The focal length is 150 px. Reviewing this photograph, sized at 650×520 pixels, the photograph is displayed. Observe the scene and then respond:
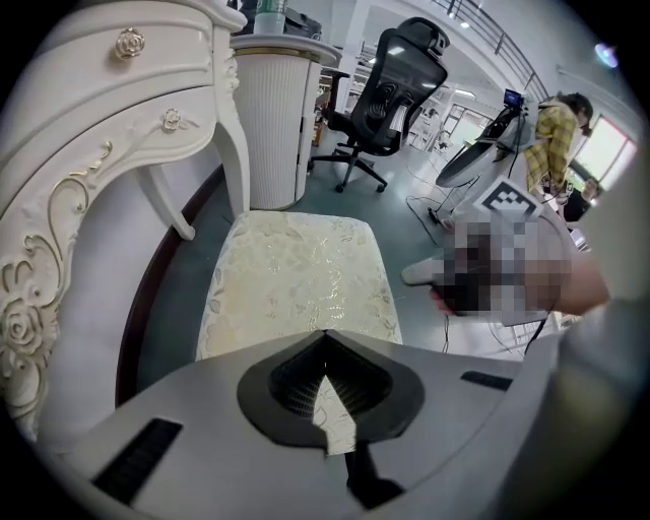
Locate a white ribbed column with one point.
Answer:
(271, 112)

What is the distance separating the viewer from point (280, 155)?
57.4cm

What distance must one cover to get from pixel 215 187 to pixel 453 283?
4.024 feet

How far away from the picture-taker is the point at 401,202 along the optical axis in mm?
1192

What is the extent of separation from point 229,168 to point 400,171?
1.897 meters

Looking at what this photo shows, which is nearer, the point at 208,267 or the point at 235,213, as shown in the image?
the point at 235,213

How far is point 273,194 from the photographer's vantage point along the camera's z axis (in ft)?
2.382

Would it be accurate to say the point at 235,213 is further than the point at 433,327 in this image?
No

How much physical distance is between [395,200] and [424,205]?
36.9cm

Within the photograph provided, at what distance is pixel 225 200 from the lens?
81.1 cm

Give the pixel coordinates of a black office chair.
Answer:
(392, 86)

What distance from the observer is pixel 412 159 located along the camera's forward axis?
6.696ft

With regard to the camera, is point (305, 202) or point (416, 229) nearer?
point (305, 202)

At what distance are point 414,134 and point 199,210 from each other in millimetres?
4450

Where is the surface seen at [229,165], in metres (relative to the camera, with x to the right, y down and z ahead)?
(-0.250, -0.247, 0.332)

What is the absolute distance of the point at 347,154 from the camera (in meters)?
1.164

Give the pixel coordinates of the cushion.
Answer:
[299,280]

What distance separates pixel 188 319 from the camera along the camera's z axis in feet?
1.530

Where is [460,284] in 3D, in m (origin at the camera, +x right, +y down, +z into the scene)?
(0.159, 0.031, 0.142)

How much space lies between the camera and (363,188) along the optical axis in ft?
3.799
